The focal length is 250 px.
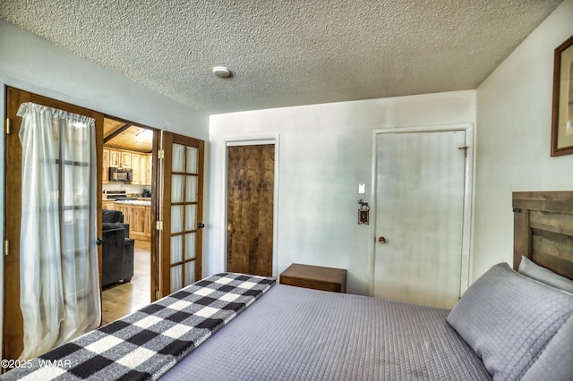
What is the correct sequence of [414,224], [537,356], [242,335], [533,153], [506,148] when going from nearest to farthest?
1. [537,356]
2. [242,335]
3. [533,153]
4. [506,148]
5. [414,224]

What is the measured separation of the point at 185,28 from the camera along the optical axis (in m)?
1.64

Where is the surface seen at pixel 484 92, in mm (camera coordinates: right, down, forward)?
(1780, -880, 2279)

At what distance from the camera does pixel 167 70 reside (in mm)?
2229

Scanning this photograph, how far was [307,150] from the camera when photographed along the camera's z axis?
3062mm

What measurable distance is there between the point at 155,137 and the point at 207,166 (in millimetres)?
811

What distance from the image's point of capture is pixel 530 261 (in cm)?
142

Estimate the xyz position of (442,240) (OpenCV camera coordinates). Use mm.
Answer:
(1585, 504, 2576)

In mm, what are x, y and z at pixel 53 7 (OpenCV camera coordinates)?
(-1372, -1077, 1494)

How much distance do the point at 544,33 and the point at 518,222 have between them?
113 centimetres

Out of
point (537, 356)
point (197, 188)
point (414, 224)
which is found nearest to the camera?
point (537, 356)

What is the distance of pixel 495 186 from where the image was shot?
2.04 m

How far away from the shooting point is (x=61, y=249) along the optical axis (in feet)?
6.37

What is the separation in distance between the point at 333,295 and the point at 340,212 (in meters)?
1.23

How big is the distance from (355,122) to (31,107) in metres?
2.78

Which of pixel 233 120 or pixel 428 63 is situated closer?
pixel 428 63

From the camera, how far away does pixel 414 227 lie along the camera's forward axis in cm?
266

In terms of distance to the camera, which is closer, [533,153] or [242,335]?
[242,335]

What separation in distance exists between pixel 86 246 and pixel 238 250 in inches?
67.9

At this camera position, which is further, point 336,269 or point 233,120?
point 233,120

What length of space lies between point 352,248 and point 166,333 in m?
2.10

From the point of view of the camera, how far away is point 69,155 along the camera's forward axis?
1999 millimetres

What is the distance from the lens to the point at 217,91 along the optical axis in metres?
2.70
